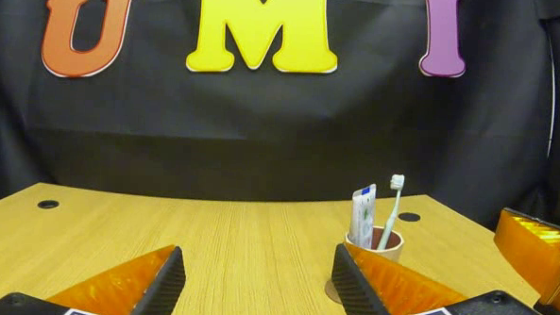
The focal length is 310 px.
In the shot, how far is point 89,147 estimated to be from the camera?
56.4cm

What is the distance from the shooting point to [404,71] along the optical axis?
22.27 inches

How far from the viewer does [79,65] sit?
527 mm

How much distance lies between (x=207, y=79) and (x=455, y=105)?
0.541 metres

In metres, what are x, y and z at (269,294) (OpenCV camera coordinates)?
(-0.011, 0.198, 0.347)

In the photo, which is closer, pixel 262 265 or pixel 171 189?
pixel 262 265

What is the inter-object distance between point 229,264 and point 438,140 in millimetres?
521

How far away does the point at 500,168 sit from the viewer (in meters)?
0.568

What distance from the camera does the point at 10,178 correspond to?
0.535 meters

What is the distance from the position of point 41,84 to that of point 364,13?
0.748m

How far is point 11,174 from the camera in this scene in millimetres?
536

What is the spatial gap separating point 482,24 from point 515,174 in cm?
39.5

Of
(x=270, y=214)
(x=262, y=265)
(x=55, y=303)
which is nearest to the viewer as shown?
(x=55, y=303)

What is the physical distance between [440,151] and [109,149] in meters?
0.731

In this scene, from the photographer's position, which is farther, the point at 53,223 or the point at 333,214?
the point at 333,214

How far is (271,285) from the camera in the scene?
1.203 feet

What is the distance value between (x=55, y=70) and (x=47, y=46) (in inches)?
2.91

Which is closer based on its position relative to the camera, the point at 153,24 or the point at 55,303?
the point at 55,303

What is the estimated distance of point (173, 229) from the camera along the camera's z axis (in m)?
0.480

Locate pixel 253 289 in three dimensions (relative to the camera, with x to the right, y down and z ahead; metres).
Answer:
(-0.031, 0.194, 0.356)

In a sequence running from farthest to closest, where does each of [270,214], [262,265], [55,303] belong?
[270,214]
[262,265]
[55,303]

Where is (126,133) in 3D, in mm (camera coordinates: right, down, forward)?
(-319, -52, 568)

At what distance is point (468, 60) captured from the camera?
21.47 inches
